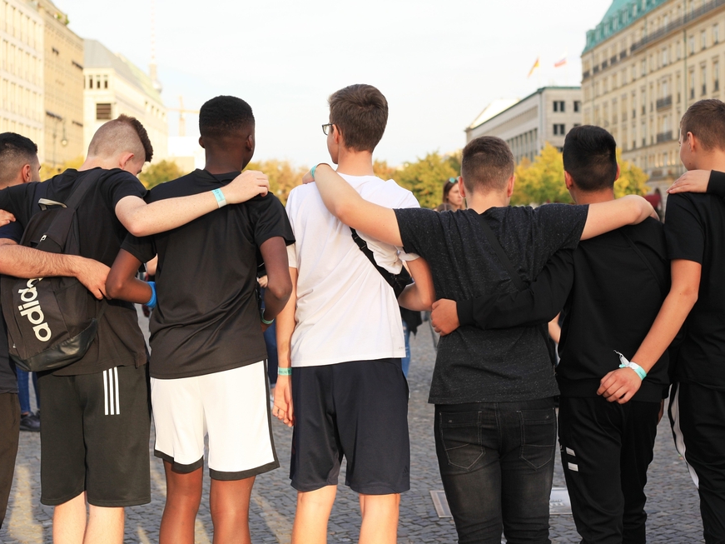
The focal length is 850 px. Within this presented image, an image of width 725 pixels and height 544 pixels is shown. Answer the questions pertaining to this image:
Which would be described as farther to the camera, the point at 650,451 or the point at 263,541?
the point at 263,541

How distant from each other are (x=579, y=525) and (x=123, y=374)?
2.16 m

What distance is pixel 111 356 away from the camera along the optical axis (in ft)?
12.6

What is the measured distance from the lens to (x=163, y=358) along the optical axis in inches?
143

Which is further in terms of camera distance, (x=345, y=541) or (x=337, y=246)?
(x=345, y=541)

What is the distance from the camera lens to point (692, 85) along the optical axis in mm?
76647

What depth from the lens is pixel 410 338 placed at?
16669 millimetres

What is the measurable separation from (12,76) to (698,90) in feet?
204

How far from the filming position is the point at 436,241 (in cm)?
357

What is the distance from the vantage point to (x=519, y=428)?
3.50 metres

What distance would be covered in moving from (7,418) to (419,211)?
2384 mm

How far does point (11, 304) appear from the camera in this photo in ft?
12.4

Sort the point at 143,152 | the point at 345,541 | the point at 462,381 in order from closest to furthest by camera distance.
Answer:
the point at 462,381, the point at 143,152, the point at 345,541

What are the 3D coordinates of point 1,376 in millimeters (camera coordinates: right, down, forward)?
(-1825, 526, 4292)

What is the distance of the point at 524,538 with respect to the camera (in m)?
3.57

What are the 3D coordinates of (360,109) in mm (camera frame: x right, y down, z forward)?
(-7, -695, 3631)

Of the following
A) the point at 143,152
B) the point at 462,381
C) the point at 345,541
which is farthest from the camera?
the point at 345,541

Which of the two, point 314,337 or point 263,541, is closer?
point 314,337

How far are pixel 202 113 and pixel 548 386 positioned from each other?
73.9 inches

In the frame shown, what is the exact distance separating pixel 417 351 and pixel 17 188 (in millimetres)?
10289

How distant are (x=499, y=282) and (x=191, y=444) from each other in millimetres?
1487

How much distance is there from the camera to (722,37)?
7140 centimetres

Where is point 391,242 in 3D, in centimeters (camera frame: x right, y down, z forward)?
(12, -12, 354)
